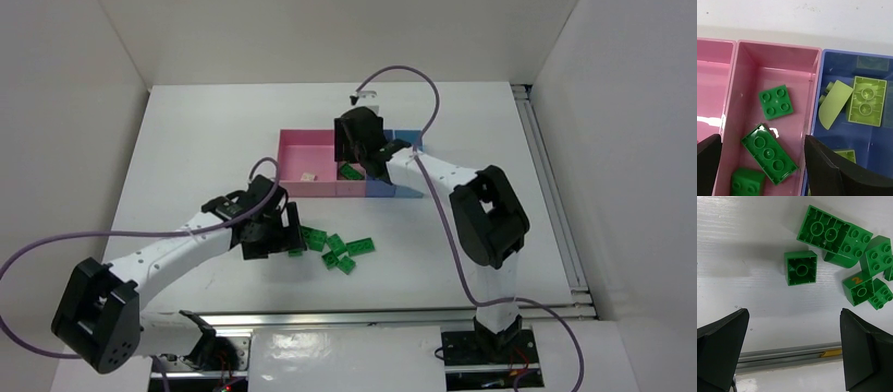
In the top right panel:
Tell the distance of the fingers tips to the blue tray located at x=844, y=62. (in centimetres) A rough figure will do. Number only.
11
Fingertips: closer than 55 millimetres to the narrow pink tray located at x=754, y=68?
no
